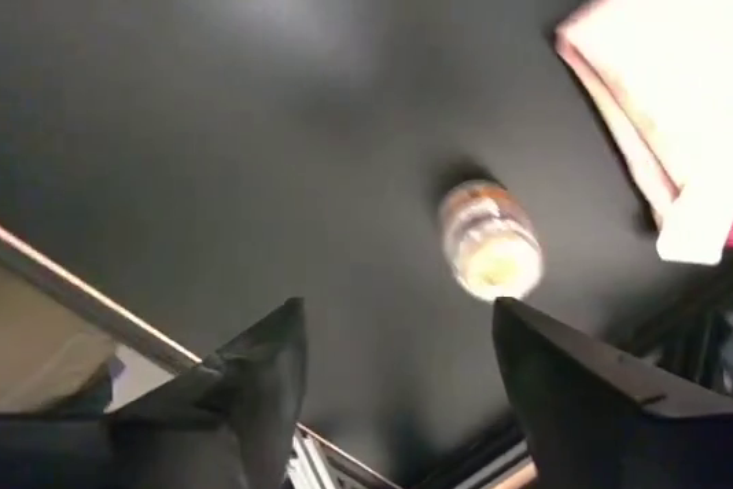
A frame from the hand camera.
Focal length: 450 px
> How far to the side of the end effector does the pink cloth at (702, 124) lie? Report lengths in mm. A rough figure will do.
Approximately 139 millimetres to the right.
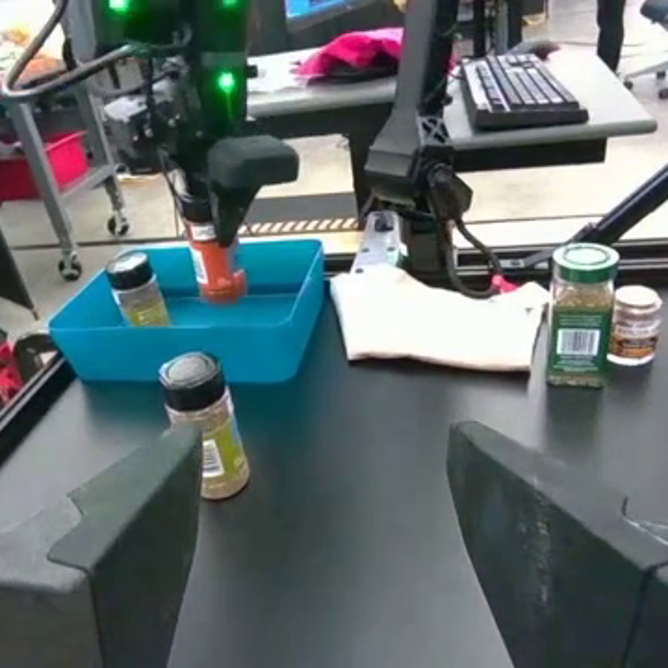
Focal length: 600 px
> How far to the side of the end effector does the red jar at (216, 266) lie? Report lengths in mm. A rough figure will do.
Approximately 63 millimetres to the left.
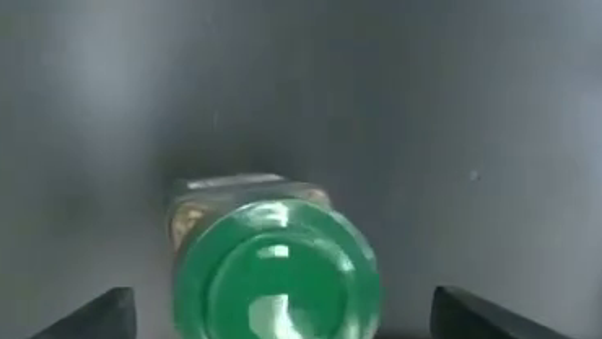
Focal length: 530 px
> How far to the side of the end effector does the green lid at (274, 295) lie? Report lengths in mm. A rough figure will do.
Approximately 5 millimetres to the left.
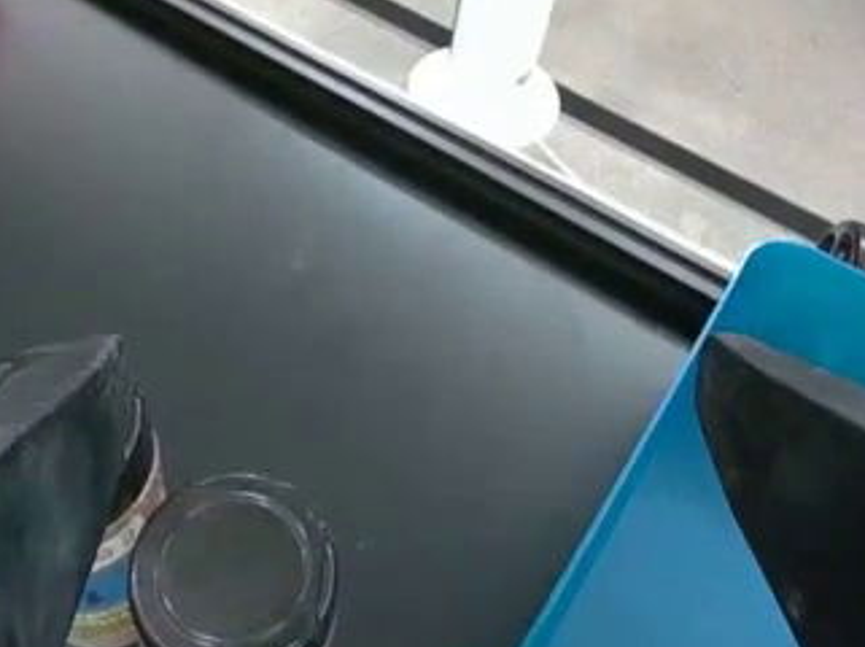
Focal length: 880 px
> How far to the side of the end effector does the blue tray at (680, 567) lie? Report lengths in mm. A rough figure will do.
Approximately 100 millimetres to the right.
